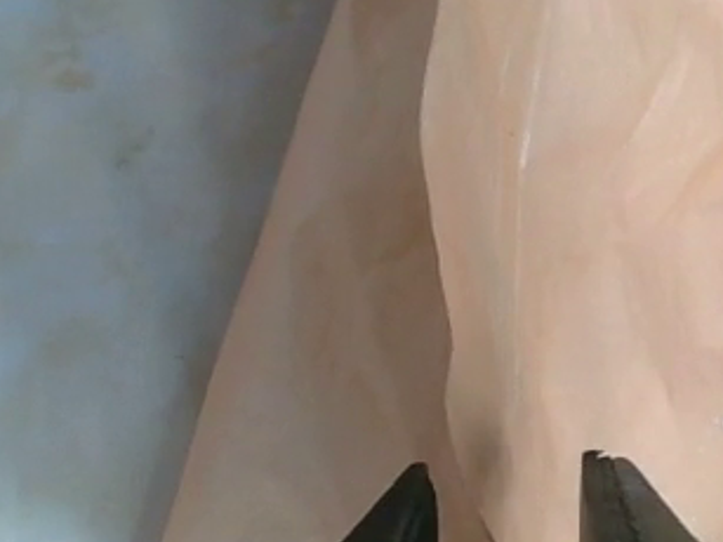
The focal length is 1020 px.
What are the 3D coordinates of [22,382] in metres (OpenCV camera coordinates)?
(-0.061, 0.021, 0.195)

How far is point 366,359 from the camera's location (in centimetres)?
21.5

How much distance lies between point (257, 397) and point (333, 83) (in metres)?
0.064

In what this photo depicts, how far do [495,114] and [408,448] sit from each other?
3.21 inches

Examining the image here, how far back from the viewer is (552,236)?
0.608ft

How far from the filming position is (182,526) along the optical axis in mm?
203

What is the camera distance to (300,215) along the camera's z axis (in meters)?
0.208

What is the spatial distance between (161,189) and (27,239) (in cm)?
2.5

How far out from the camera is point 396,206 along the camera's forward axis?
212 millimetres

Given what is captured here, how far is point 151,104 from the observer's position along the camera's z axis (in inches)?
7.89

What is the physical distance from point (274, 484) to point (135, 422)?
3.0 cm

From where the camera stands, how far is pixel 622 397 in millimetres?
199

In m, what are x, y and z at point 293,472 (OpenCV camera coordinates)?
(-0.013, 0.042, 0.212)

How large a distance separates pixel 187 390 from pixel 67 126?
0.054m

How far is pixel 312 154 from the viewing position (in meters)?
0.208

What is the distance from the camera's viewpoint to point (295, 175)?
20.9 cm

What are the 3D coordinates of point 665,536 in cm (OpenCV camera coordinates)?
(3.2, 2.8, 10.4)
